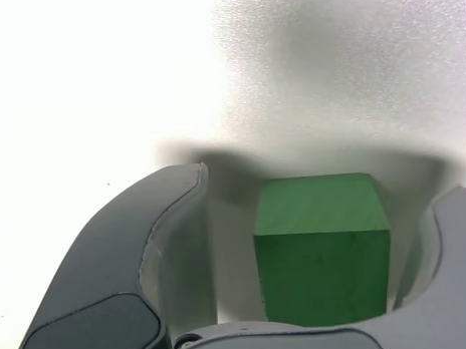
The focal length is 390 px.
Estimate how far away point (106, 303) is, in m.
0.074
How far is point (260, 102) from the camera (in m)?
0.139
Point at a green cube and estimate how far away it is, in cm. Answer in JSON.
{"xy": [321, 253], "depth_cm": 11.7}
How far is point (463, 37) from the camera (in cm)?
11.7
